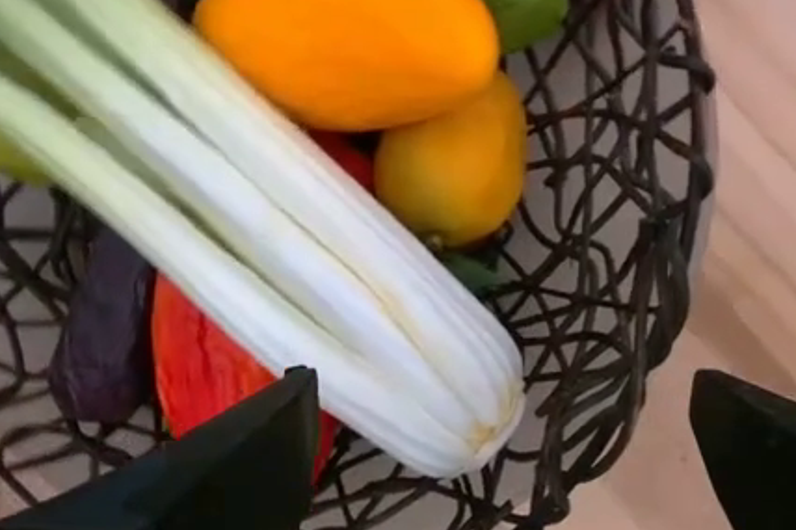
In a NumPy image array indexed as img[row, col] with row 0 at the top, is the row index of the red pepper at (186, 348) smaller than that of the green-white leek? no
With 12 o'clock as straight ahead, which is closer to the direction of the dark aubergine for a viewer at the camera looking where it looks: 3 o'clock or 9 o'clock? 9 o'clock
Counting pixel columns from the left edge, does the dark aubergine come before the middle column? yes
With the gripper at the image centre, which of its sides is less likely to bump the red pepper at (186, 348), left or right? right
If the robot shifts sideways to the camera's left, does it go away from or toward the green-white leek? toward
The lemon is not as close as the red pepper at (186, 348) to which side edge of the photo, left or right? left
